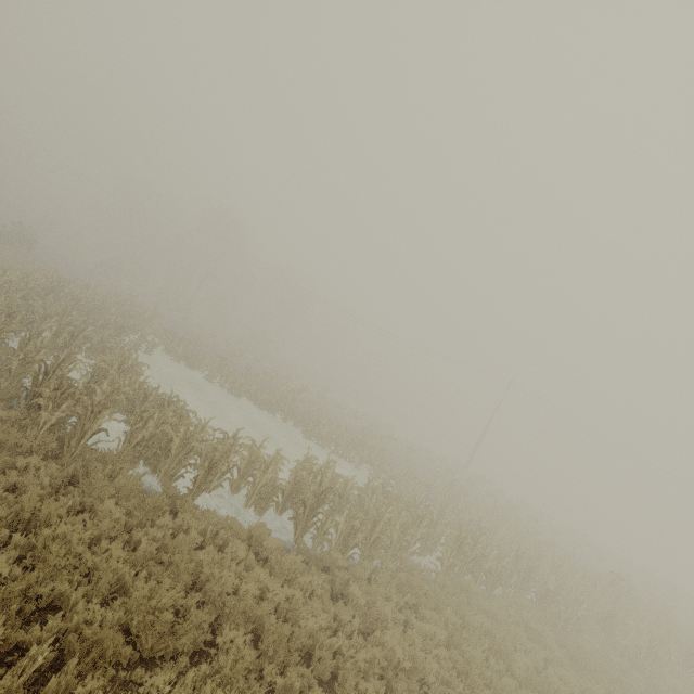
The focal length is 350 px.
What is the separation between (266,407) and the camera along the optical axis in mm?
22094

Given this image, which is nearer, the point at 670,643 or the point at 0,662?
the point at 0,662

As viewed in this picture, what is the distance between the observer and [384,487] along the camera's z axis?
13.5 meters

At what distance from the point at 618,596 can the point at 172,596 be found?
21.0m

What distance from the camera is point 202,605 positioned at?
6199 mm

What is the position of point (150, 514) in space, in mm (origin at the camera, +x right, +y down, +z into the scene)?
(-4008, 3412, 7066)

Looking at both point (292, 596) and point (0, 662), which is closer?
point (0, 662)

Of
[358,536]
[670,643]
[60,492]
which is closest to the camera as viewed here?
[60,492]

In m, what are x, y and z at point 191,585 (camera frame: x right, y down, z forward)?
(-2.91, 4.46, 6.50)

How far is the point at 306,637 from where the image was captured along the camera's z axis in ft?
20.7

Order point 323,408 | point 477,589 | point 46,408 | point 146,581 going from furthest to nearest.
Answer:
point 323,408
point 477,589
point 46,408
point 146,581

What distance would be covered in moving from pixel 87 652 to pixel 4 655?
2.78ft

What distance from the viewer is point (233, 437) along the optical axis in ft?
37.2

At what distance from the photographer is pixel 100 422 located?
7797 mm

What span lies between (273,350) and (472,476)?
34616mm

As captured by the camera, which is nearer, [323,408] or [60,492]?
[60,492]

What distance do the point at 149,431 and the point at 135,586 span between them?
4036mm

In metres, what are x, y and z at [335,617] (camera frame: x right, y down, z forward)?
(-0.25, 5.93, 7.60)

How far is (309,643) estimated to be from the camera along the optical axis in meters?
6.26

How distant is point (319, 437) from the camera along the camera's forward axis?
71.3ft

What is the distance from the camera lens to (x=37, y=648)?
4176mm
